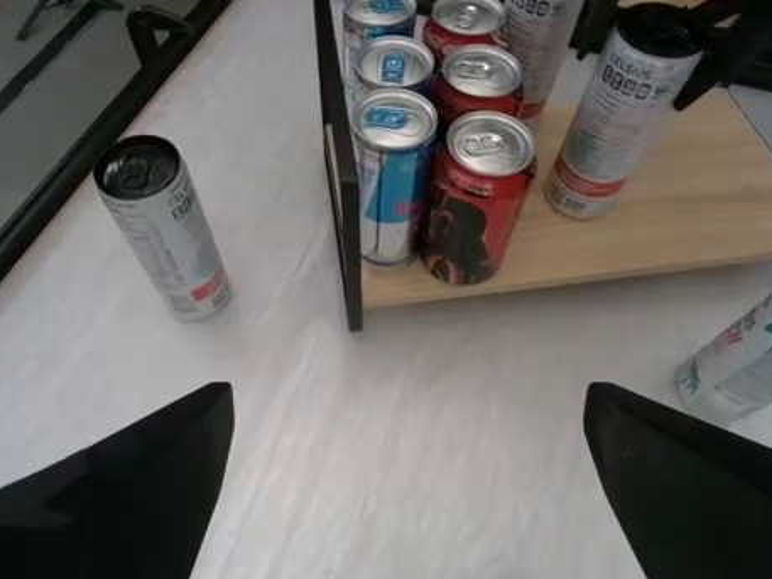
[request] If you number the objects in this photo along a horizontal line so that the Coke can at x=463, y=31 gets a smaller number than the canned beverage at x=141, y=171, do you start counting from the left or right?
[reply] right
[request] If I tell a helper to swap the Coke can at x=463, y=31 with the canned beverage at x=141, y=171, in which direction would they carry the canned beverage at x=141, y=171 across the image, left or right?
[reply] right
